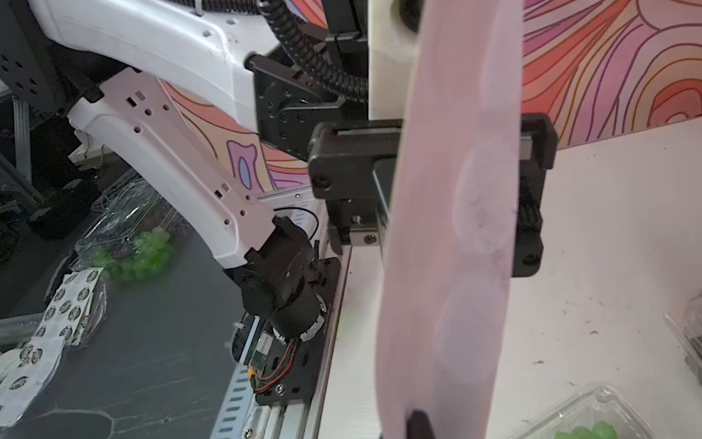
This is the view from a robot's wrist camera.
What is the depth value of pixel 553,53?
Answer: 598 millimetres
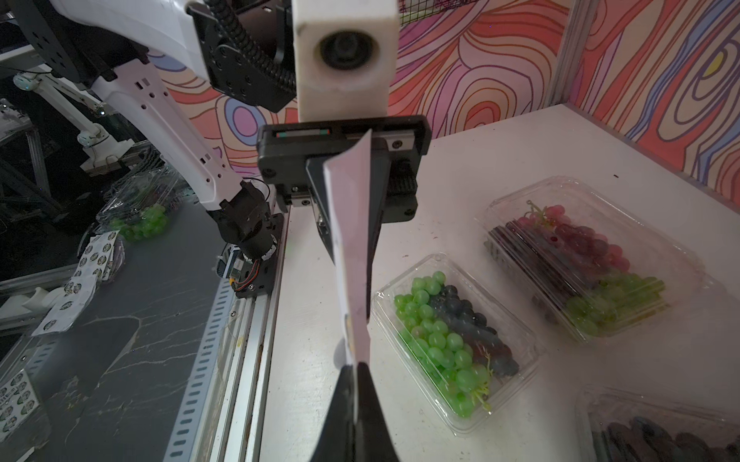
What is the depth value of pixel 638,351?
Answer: 301 millimetres
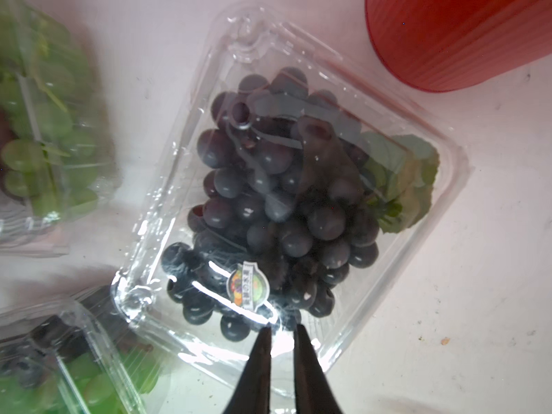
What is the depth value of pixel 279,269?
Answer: 118 millimetres
